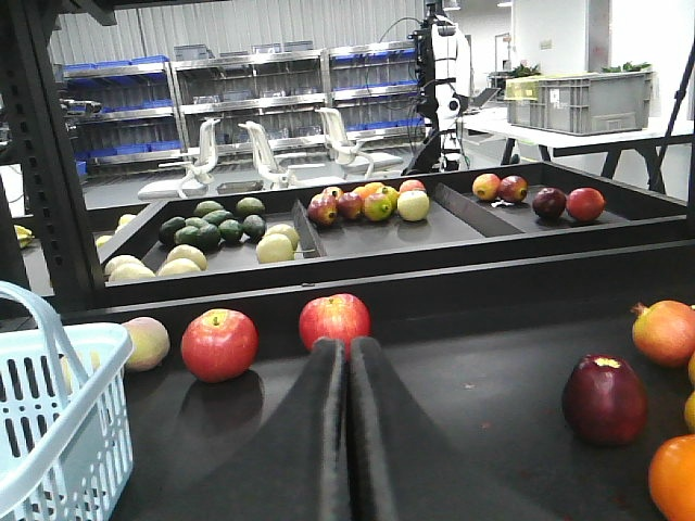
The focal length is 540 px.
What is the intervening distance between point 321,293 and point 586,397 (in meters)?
0.414

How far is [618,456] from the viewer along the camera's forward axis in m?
0.516

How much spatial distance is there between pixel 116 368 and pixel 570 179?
132.3 centimetres

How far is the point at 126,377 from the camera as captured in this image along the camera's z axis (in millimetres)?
756

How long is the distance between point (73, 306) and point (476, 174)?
117.8 cm

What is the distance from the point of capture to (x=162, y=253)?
129.3 cm

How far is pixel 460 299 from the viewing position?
85.2 centimetres

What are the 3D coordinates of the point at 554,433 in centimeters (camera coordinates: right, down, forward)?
(21.6, 19.4, 55.6)

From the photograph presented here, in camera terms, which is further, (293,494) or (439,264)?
(439,264)

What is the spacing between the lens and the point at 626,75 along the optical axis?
2.073 m

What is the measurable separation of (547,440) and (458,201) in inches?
36.94

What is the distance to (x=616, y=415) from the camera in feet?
1.640

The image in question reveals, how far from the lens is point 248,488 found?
64mm

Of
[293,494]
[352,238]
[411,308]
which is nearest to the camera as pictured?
[293,494]

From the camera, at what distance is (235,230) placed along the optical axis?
1337 millimetres

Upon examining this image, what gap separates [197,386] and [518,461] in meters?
0.411

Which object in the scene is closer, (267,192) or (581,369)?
(581,369)

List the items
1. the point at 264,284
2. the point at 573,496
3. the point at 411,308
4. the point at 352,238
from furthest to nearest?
the point at 352,238, the point at 264,284, the point at 411,308, the point at 573,496

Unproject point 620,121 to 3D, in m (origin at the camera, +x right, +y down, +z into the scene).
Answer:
(1.099, -0.494, 2.152)

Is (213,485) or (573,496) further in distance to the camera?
(573,496)

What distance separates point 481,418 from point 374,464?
1.848 ft

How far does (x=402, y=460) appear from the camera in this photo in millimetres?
72

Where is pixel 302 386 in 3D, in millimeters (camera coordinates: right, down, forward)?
(-7, 25, 94)
